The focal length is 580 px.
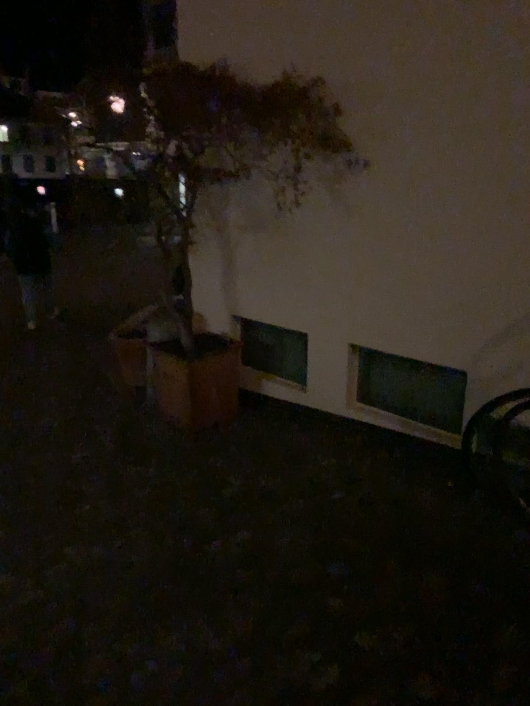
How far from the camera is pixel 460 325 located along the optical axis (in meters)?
3.00

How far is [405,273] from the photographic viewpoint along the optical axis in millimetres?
3186

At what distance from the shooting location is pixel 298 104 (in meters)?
3.16

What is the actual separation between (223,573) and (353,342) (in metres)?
1.71

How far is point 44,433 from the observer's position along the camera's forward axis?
4129 millimetres

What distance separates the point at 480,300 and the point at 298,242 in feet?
4.20

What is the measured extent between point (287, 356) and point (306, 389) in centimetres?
28

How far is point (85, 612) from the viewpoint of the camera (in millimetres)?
2146

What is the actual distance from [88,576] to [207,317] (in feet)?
8.11

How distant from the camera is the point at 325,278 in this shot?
3.61 m

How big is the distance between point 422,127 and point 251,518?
215 cm

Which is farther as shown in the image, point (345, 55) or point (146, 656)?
point (345, 55)

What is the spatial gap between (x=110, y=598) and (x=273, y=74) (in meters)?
3.06

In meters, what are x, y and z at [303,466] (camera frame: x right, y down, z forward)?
(0.23, 0.70, 3.34)

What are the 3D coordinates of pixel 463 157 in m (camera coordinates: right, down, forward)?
(0.98, -0.92, 2.81)

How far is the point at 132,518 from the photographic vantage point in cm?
284

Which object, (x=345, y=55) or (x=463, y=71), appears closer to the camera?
(x=463, y=71)

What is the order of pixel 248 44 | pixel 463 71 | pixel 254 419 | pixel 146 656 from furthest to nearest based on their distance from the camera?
1. pixel 254 419
2. pixel 248 44
3. pixel 463 71
4. pixel 146 656

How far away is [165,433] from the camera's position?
4.02m

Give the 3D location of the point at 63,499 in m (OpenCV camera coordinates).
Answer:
(-1.07, 0.83, 3.08)

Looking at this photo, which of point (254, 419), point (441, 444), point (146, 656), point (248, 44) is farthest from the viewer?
point (254, 419)

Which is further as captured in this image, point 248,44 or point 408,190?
point 248,44

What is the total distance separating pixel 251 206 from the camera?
13.2 feet
